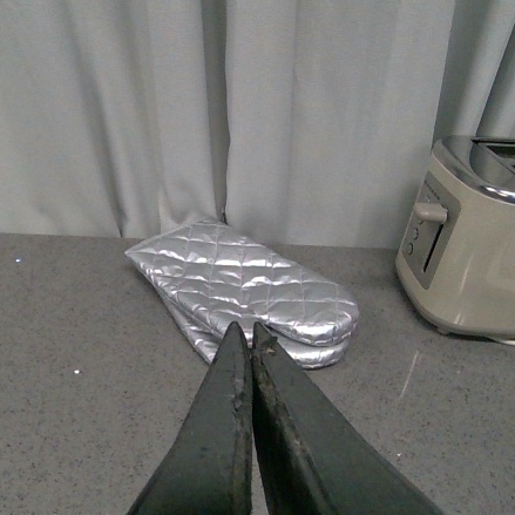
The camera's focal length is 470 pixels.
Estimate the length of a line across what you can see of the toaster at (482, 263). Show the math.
Actual span ~ 22.2 cm
Edge pixels: (482, 139), (482, 336)
Span in the image = 336 - 139 = 197 px
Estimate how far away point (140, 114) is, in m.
0.604
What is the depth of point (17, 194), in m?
0.662
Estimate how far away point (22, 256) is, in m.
0.641
